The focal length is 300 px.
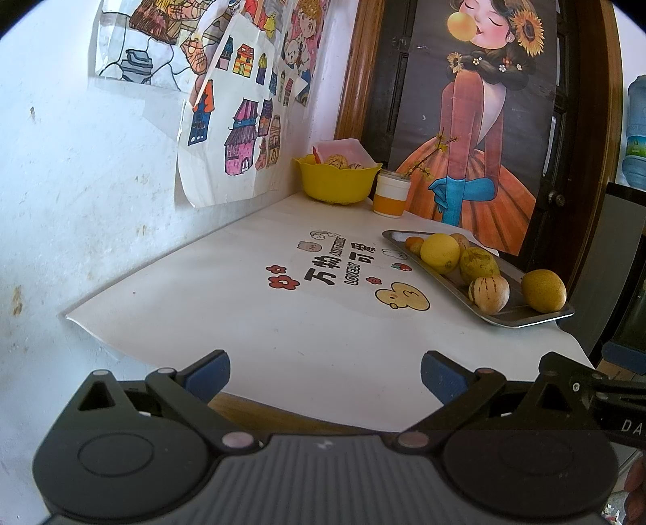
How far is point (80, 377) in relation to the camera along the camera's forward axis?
161 millimetres

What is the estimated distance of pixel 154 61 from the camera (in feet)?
0.58

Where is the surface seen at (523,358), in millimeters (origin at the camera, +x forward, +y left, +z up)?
(230, -187, -74)

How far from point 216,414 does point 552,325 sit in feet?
1.33

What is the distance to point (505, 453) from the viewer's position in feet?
0.15

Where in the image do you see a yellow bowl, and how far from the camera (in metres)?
(336,183), 0.644 metres

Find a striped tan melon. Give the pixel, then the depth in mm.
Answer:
(489, 295), 284 mm

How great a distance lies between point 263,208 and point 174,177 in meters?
0.29

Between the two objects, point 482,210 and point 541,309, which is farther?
point 482,210

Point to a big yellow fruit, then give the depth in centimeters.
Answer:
[543, 290], 30.2 centimeters

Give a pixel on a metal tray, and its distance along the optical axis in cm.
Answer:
[438,279], 34.5 cm

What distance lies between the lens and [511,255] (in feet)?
3.33

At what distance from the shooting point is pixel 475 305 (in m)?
0.29

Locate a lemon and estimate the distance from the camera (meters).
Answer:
(440, 253), 0.371 meters

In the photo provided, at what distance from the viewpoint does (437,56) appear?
30.67 inches

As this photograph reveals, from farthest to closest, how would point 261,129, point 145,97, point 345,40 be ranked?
point 345,40 > point 261,129 > point 145,97

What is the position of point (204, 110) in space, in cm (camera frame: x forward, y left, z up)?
(28.2, 13.8, 19.3)

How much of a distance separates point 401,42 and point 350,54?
31.0 centimetres

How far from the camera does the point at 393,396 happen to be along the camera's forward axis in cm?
17.4

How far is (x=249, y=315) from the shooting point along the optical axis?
228 millimetres

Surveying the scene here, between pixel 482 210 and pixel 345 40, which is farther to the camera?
pixel 482 210

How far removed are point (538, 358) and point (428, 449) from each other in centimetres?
26.3
